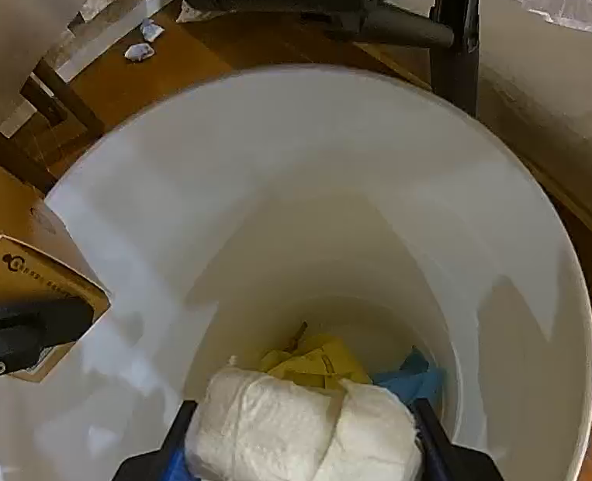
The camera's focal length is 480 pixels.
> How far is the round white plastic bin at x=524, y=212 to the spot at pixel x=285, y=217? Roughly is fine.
about 14 cm
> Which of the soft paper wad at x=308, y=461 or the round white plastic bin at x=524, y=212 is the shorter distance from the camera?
the soft paper wad
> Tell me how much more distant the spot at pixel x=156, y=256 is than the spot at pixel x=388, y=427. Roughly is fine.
about 19 cm
